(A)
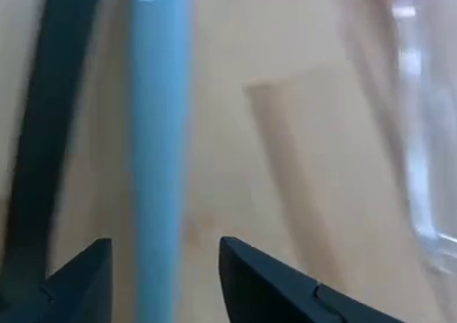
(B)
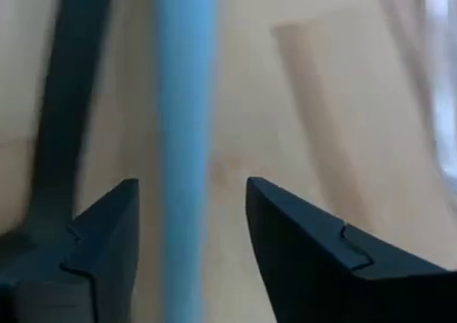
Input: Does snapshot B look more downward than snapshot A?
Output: yes
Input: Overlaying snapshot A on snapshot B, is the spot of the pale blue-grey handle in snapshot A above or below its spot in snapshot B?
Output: below
